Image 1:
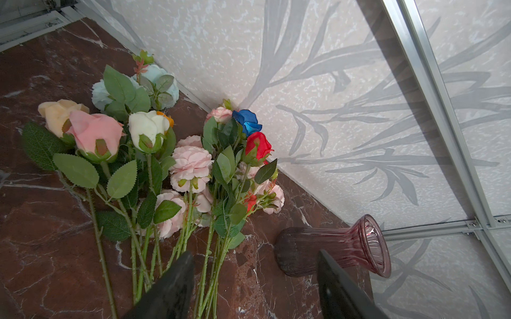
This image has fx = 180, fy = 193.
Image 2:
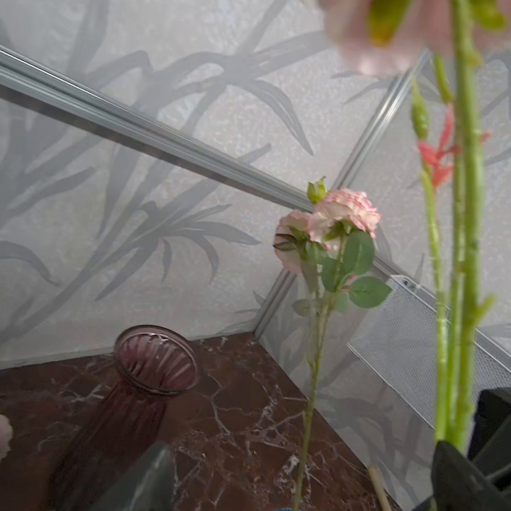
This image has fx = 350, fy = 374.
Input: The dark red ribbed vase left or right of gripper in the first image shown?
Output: Right.
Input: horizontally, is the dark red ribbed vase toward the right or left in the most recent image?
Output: Left.
